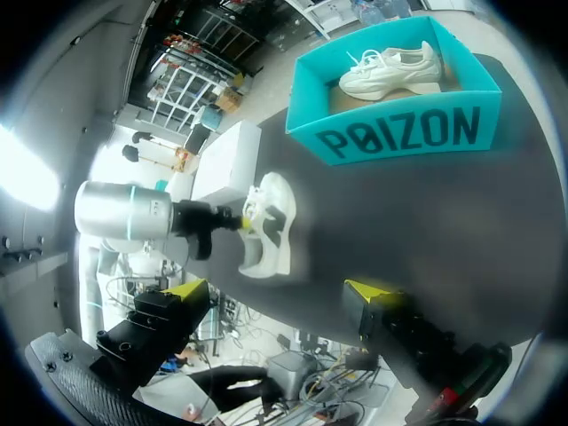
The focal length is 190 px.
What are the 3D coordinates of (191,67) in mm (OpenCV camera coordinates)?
(-1476, -2477, 2196)

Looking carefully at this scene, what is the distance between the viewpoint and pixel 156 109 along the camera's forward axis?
126.55 inches

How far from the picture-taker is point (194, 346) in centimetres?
205.0

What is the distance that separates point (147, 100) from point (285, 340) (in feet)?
18.448

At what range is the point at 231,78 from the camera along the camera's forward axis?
2.746m

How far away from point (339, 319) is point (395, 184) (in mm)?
300

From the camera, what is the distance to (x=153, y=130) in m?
3.632

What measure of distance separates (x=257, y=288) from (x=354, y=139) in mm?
472

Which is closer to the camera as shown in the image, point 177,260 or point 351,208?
point 351,208

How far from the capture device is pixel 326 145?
1.164 feet

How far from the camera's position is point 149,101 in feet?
10.961

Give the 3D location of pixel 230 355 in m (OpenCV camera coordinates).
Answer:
(-0.570, 1.677, 1.708)

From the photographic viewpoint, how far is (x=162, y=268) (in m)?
3.420

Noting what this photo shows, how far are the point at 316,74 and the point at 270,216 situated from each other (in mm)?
436

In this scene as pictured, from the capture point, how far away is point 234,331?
5.588 ft

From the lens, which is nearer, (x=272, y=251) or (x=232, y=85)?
(x=272, y=251)

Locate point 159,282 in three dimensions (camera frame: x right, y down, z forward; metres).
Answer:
(-2.256, 1.300, 2.863)

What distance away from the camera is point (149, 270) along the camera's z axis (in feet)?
10.741

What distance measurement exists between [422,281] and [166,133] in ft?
17.300

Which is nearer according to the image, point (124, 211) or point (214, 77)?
point (124, 211)

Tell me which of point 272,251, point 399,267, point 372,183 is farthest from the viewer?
point 272,251

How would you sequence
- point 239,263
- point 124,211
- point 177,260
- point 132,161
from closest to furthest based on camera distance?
point 124,211, point 239,263, point 177,260, point 132,161

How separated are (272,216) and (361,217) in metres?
0.209
